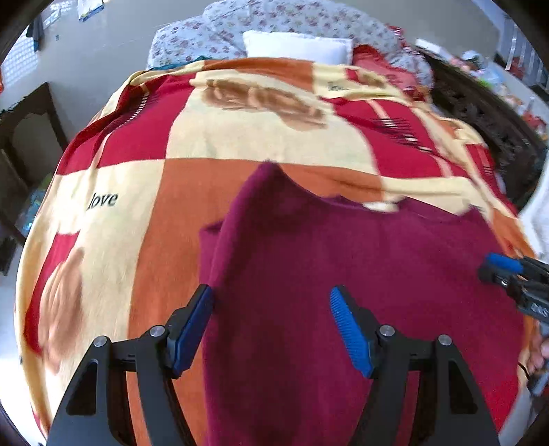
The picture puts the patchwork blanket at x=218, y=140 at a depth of 23cm.
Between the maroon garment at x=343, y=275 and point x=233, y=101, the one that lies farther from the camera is point x=233, y=101.
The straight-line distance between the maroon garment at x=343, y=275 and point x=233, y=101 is 29cm.
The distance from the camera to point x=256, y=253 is 14cm.
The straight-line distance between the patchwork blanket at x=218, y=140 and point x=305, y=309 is 20cm.
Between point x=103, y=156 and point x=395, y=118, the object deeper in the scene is point x=395, y=118.
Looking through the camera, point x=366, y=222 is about 19cm away.
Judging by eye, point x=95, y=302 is 13cm from the camera.
